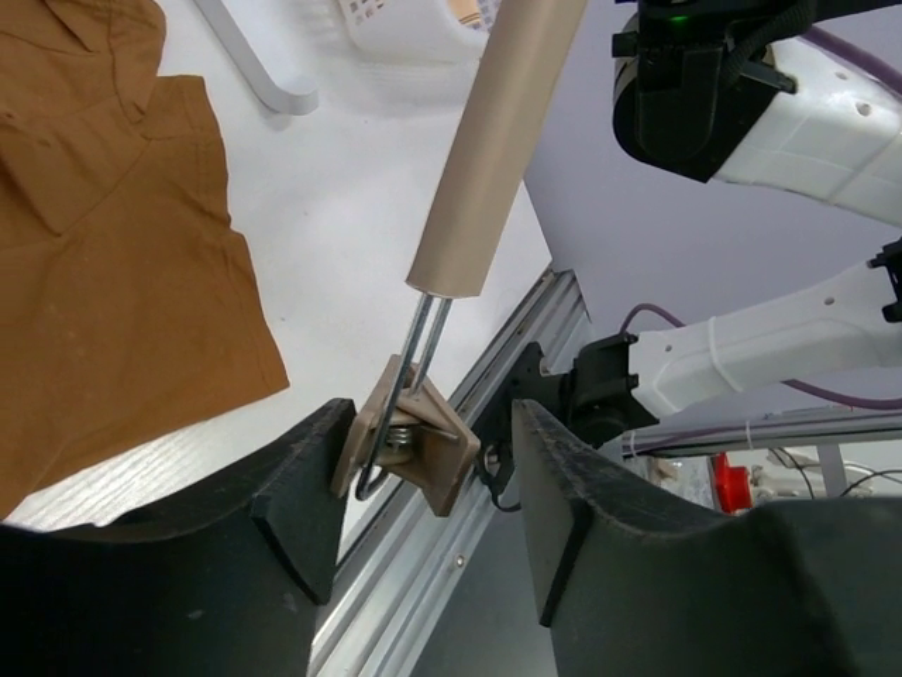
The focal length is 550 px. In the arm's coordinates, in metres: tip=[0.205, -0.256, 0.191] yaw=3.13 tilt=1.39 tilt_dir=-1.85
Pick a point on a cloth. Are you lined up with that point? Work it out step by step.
Cloth: pixel (136, 337)
Going straight down, the gripper lands at: (110, 464)
Offset right in the picture ≈ -0.003 m
Offset up in the picture ≈ 0.059 m
Picture right, in the arm's axes = (cos(yaw), sin(yaw)) = (cos(3.13), sin(3.13)) = (-1.000, 0.012)
Picture up, in the arm's axes = (-sin(yaw), cos(yaw)) = (-0.012, -1.000)
Move = offset right × picture right + offset up × picture up = -0.003 × (-1.000, 0.012) + 0.059 × (-0.012, -1.000) = (0.002, -0.059) m
Target = tip + move = (0.205, -0.256) + (0.002, -0.059) = (0.207, -0.315) m
Length of the move = √(0.002² + (-0.059)²) = 0.059 m
Lined up (within 0.02 m)? 0.059 ≥ 0.02, so no
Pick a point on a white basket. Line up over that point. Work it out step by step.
White basket: pixel (409, 28)
Going straight down, the gripper lands at: (110, 464)
Offset right in the picture ≈ 0.121 m
Offset up in the picture ≈ 0.341 m
Picture right, in the arm's axes = (cos(yaw), sin(yaw)) = (cos(3.13), sin(3.13)) = (-1.000, 0.012)
Picture up, in the arm's axes = (-sin(yaw), cos(yaw)) = (-0.012, -1.000)
Move = offset right × picture right + offset up × picture up = 0.121 × (-1.000, 0.012) + 0.341 × (-0.012, -1.000) = (-0.125, -0.340) m
Target = tip + move = (0.205, -0.256) + (-0.125, -0.340) = (0.080, -0.596) m
Length of the move = √((-0.125)² + (-0.340)²) = 0.362 m
Already lined up (within 0.02 m)? 0.362 ≥ 0.02, so no
